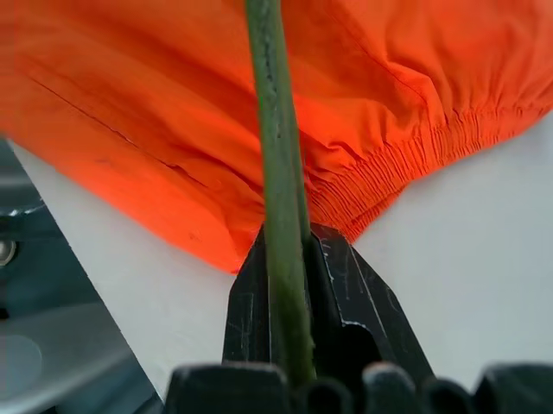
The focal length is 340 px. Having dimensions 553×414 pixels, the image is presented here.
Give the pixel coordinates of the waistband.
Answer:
(405, 164)

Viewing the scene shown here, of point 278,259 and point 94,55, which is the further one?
point 94,55

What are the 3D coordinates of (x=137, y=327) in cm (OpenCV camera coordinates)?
(-8.2, 7.4, 20.6)

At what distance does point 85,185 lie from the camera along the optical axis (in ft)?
0.659

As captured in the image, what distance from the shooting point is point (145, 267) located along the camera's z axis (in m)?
0.213

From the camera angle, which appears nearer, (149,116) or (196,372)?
(196,372)

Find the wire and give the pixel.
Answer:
[277,156]

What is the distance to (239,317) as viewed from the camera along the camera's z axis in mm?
63

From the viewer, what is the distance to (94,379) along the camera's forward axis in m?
0.343

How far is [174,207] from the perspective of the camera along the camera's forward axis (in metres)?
0.188

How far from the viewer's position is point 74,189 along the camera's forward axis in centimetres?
21.8

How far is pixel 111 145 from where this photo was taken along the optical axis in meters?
0.197

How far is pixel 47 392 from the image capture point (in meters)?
0.303

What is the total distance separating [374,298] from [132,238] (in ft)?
0.611

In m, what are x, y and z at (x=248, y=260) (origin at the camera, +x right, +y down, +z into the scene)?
(-0.005, 0.012, 0.072)

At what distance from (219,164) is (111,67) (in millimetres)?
90

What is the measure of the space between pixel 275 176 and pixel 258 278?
21 millimetres

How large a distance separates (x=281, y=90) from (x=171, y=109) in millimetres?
145
